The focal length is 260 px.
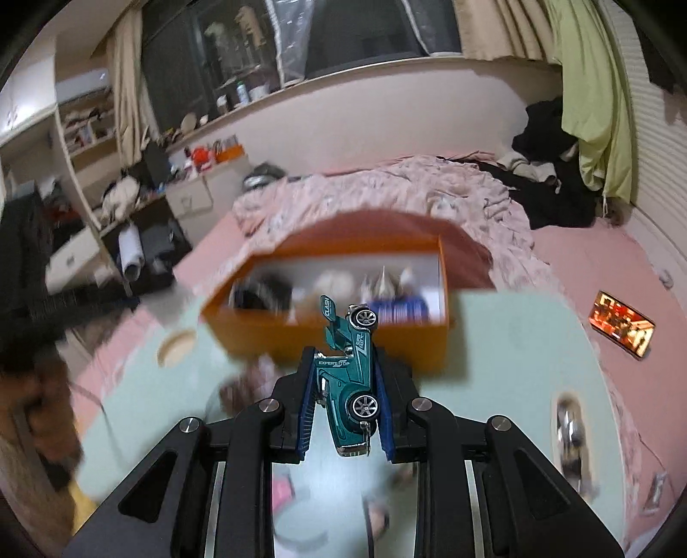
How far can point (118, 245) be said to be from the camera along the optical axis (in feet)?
4.26

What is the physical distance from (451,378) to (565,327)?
0.14 m

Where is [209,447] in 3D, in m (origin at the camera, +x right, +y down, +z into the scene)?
(-0.040, 0.048, 0.062)

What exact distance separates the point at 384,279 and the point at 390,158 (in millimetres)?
1178

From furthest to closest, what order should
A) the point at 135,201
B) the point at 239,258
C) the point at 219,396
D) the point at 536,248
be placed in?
the point at 135,201, the point at 239,258, the point at 536,248, the point at 219,396

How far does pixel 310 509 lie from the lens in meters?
0.13

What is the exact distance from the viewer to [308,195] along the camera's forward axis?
77.8cm

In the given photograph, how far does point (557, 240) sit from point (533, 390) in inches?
24.09

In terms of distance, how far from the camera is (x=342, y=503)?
0.443 feet

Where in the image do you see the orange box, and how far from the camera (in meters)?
[286,339], 0.220 meters

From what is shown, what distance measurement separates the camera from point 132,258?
1205 millimetres

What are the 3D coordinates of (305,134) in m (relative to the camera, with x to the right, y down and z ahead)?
(-0.196, -0.824, 1.239)

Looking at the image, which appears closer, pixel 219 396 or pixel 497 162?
pixel 219 396

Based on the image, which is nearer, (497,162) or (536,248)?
(536,248)

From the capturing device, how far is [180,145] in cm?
142.7

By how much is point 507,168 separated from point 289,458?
1220 millimetres

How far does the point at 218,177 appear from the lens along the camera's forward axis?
121.5 centimetres

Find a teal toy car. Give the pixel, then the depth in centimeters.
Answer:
[349,378], 9.9 centimeters

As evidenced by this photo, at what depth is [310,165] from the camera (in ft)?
4.44
